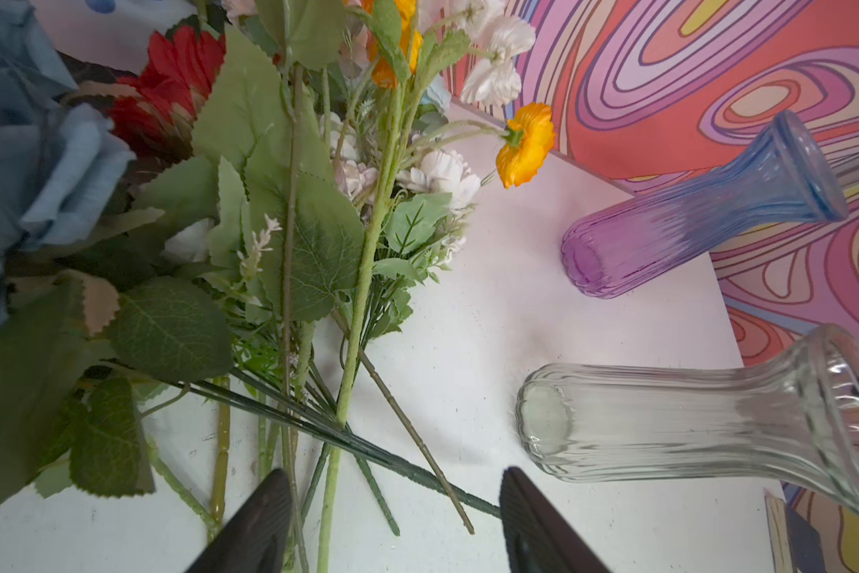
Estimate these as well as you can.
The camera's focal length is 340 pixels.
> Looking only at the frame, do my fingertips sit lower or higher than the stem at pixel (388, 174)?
Lower
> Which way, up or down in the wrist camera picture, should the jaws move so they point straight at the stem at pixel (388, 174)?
Up
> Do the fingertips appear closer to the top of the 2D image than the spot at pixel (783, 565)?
Yes
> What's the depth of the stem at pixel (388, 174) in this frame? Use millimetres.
~213 mm
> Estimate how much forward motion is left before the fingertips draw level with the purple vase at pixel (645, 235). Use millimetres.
~296 mm
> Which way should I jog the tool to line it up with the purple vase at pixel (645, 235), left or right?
Right
